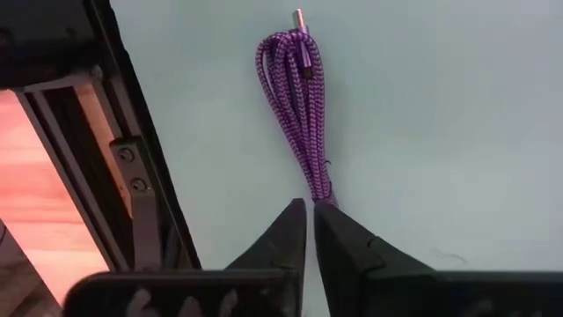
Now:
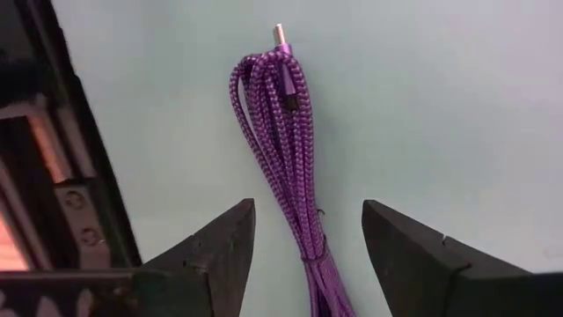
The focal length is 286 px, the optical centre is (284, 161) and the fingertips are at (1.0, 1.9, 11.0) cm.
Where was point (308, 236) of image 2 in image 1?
[318, 180]
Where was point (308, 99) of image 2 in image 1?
[322, 71]
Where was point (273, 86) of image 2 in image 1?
[293, 60]
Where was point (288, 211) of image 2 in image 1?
[303, 161]
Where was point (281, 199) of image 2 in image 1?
[297, 151]
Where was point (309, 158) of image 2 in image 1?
[321, 117]
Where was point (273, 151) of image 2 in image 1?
[291, 112]
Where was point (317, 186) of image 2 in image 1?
[323, 139]
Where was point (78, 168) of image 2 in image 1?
[128, 128]
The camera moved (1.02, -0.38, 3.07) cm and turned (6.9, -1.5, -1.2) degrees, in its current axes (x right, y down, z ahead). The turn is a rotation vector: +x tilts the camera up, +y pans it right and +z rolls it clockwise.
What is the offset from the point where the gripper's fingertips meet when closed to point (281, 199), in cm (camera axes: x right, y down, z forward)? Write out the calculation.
In image 1: (297, 151)
Lens distortion: small
With the camera's turn undone = (297, 151) rotated by (-6.9, 1.5, 1.2) degrees = (304, 186)
Parallax in x = 304 - 281 = 23 px
Pixels from centre = 304 - 284 = 20 px
Depth = (focal length × move right - pixels from centre × move ahead) / parallax = (286 × 1.02 - 20 × 3.07) / 23 = (291.72 - 61.4) / 23 = 230.32 / 23 = 10.0 cm
Right of the camera = (x - centre x) × depth / focal length = (281 - 284) × 10.0 / 286 = -0.1 cm
Down from the camera = (y - centre y) × depth / focal length = (199 - 161) × 10.0 / 286 = 1.3 cm
Offset = (right, down, depth) - fingertips = (-0.1, 1.3, 10.0) - (1.0, 1.9, 11.0) = (-1.1, -0.6, -1.0) cm
Between the fingers? yes
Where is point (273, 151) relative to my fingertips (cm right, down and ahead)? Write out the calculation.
In image 1: (291, 112)
Lens distortion: small
With the camera's turn undone = (291, 112) rotated by (-6.9, 1.5, 1.2) degrees = (299, 147)
Parallax in x = 299 - 273 = 26 px
Pixels from centre = 299 - 284 = 15 px
Depth = (focal length × move right - pixels from centre × move ahead) / parallax = (286 × 1.02 - 15 × 3.07) / 26 = (291.72 - 46.05) / 26 = 245.67 / 26 = 9.4 cm
Right of the camera = (x - centre x) × depth / focal length = (273 - 284) × 9.4 / 286 = -0.4 cm
Down from the camera = (y - centre y) × depth / focal length = (151 - 161) × 9.4 / 286 = -0.3 cm
Offset = (right, down, depth) - fingertips = (-0.4, -0.3, 9.4) - (1.0, 1.9, 11.0) = (-1.4, -2.2, -1.6) cm
Between the fingers? no
